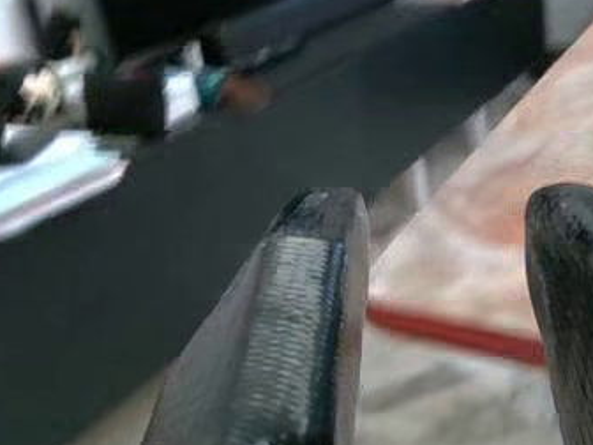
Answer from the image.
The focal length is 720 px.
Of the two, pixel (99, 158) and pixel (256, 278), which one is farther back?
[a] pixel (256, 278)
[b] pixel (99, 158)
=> b
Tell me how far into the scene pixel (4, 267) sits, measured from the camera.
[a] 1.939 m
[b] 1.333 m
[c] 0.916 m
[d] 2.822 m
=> c
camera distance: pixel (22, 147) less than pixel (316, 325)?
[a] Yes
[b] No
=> b
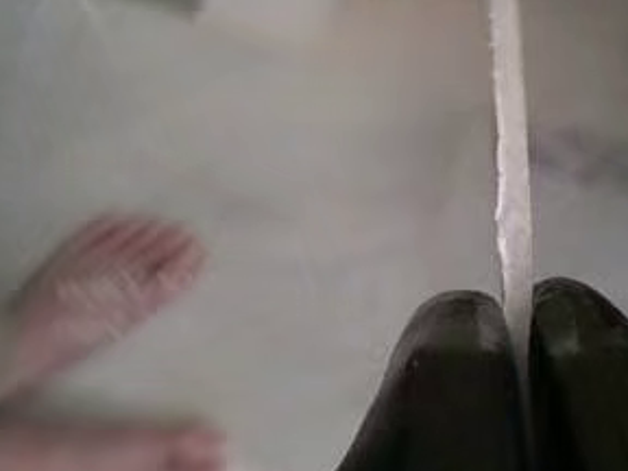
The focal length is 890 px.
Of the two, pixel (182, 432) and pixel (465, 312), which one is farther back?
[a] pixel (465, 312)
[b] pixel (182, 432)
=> b
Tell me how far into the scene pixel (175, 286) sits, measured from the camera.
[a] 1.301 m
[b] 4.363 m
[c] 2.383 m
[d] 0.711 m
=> d
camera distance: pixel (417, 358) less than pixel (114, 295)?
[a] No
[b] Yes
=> b
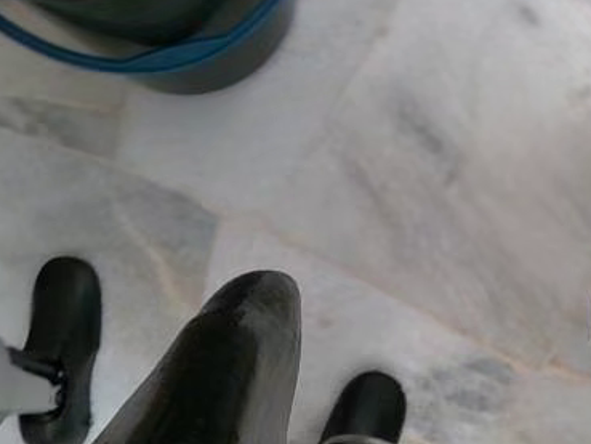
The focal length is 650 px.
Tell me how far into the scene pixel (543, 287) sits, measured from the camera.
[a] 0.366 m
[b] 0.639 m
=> b
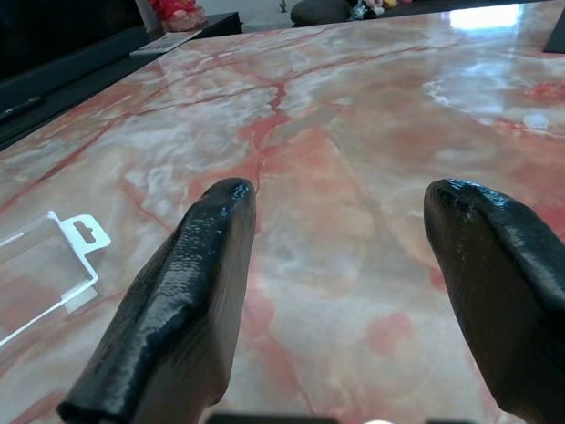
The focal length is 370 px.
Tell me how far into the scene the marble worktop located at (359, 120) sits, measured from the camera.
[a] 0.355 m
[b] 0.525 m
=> a
